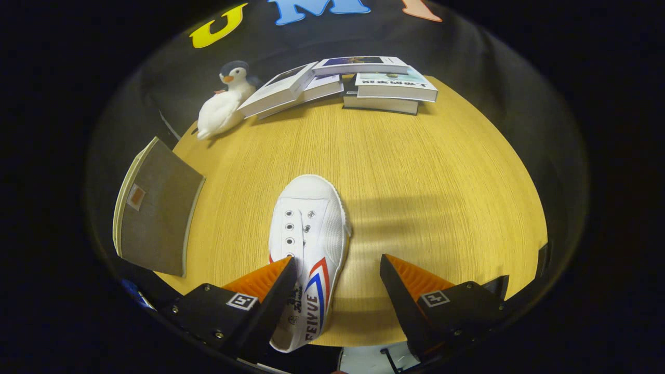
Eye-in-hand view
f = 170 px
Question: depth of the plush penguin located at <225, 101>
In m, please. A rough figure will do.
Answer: The depth is 0.33 m.

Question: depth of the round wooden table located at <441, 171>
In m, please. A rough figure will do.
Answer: The depth is 0.23 m.

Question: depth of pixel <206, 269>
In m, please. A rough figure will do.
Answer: The depth is 0.21 m.

